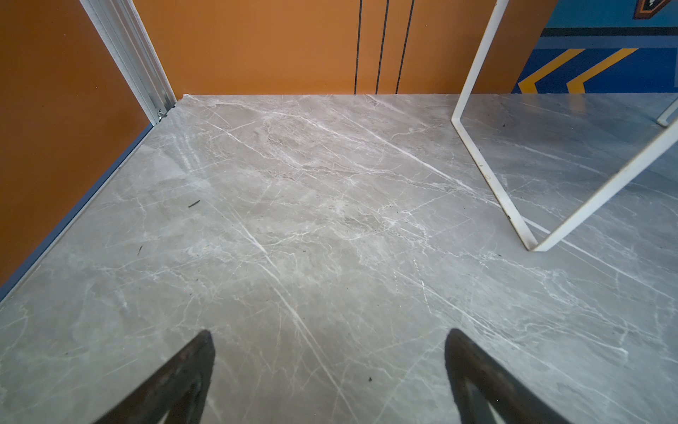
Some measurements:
which is nearer, the point at <208, 136> or the point at <333, 319>
Answer:
the point at <333, 319>
Is the point at <524, 94> out past 670 millimeters from the camera? Reply YES or NO.
Answer:
NO
Please tell me the depth of the point at <474, 329> as seen from the camera.
Answer:
162 millimeters
Estimate depth: the point at <529, 327>.
Answer:
163 millimeters
